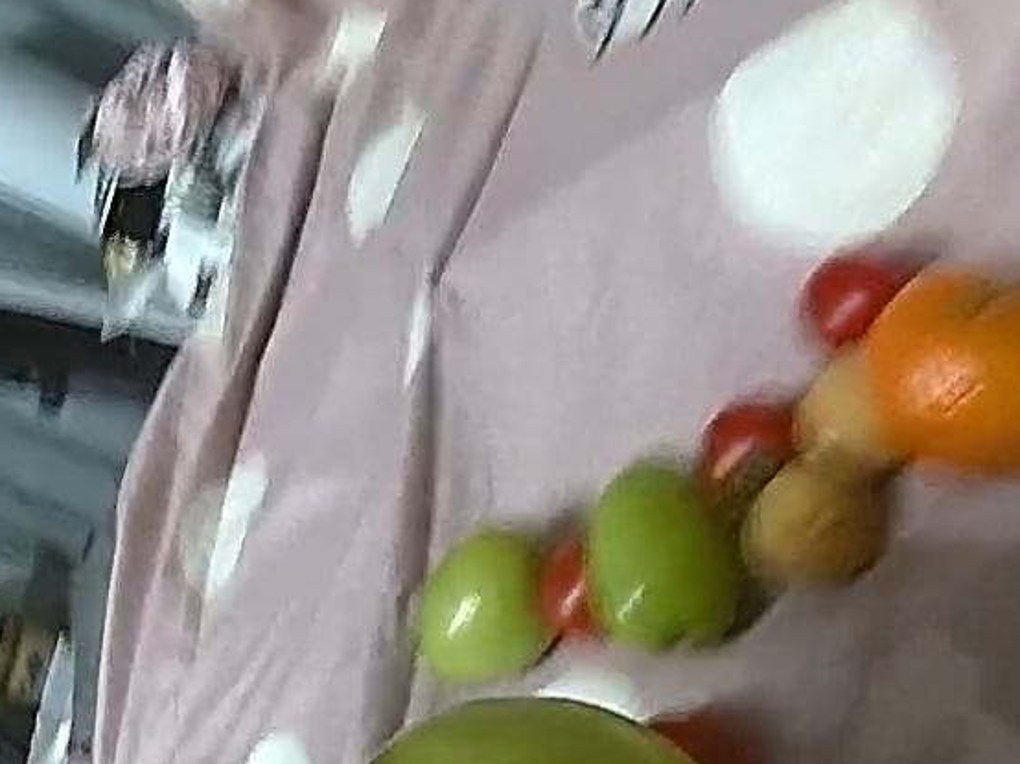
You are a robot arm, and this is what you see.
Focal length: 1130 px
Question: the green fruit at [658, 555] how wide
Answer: 3.5 centimeters

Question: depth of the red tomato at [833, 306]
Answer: 23.9 centimeters

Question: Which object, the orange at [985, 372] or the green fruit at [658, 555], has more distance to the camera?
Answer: The green fruit

